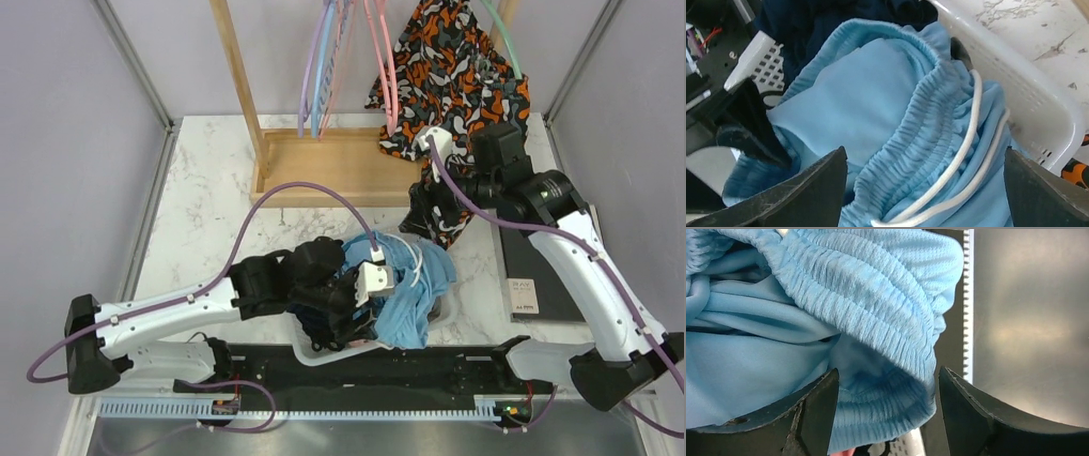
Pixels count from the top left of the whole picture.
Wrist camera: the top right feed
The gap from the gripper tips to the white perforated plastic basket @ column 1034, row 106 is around 0.230 m.
